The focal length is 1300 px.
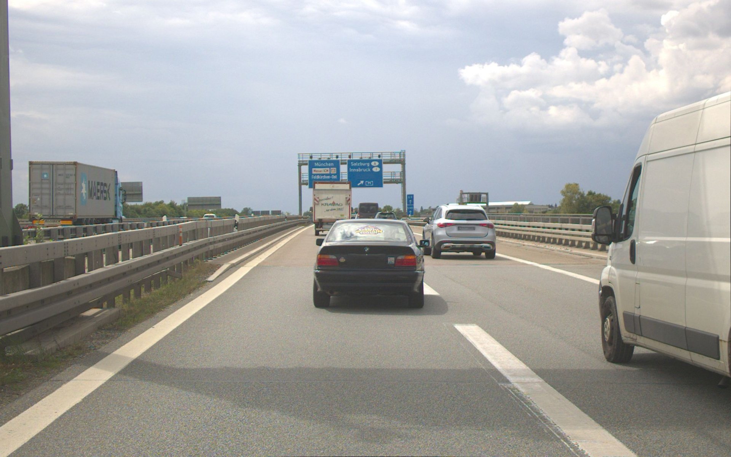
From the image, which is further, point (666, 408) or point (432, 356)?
point (432, 356)

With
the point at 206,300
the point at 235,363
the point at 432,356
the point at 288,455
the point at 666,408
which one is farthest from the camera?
the point at 206,300

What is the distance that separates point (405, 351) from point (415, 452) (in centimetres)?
595

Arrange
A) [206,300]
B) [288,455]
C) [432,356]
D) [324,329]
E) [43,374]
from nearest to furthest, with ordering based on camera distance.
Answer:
[288,455]
[43,374]
[432,356]
[324,329]
[206,300]

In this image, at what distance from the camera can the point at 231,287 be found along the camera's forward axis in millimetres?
24851

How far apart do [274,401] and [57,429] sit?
6.27 feet

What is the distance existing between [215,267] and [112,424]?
2144 cm

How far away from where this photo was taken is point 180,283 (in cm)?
2463

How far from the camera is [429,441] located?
28.0 ft

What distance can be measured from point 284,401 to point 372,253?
7.82 meters

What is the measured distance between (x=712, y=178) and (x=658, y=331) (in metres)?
1.93

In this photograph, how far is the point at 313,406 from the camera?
32.8 feet

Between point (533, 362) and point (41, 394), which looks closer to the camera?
point (41, 394)

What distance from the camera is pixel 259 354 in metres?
13.6

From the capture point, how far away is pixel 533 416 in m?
9.69

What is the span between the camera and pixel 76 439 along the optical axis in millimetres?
8664

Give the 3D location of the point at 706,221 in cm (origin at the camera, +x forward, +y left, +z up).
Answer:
(1004, -264, 2)

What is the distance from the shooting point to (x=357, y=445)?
8396 mm

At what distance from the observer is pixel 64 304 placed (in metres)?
13.2

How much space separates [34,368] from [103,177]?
196ft

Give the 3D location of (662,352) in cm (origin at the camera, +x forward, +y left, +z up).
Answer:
(1133, -260, -111)

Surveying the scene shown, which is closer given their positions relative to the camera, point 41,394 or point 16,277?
point 41,394

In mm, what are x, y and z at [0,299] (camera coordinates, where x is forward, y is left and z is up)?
(12510, 3479, -718)
